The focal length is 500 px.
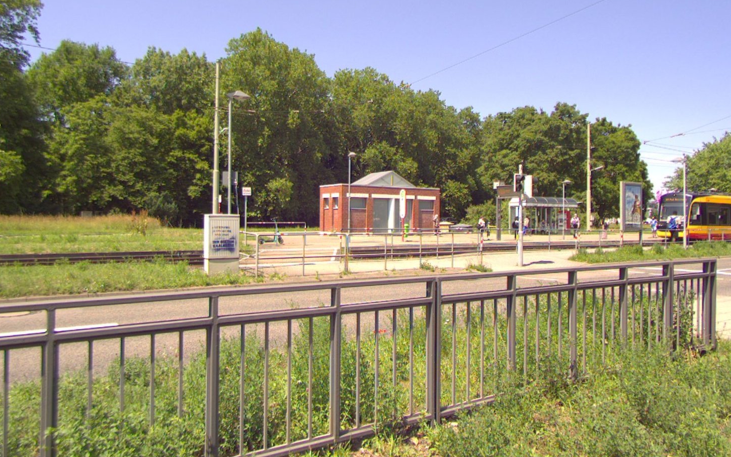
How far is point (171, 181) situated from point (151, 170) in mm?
4239

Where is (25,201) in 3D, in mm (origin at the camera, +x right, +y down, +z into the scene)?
(-28743, -2150, 40103)

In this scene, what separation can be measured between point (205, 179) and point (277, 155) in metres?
18.8

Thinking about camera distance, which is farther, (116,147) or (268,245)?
(116,147)

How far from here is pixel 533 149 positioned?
6242 centimetres

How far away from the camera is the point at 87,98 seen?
188 feet

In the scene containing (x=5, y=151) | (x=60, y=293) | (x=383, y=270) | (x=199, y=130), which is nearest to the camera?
(x=60, y=293)

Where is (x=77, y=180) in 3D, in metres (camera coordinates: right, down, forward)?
(-34.05, -5.35, 56.37)

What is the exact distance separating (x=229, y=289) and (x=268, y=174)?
148ft

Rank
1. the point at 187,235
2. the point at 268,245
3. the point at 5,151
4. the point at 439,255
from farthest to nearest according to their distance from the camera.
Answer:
the point at 5,151
the point at 187,235
the point at 268,245
the point at 439,255

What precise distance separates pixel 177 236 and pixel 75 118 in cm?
4167

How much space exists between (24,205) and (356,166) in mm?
46216

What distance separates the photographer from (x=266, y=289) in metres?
10.7

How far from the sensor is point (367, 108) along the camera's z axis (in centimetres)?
6717

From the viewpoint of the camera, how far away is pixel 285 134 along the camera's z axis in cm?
5497

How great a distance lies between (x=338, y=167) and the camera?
68.9 m

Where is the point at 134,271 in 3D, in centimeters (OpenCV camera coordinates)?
(-506, 90, 1058)

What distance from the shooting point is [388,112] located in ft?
245

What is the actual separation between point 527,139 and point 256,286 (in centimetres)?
5573

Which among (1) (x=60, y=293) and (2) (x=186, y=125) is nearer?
(1) (x=60, y=293)

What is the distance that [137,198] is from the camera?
45.4 m

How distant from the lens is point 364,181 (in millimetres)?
33505

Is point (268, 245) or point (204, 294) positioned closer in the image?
point (204, 294)
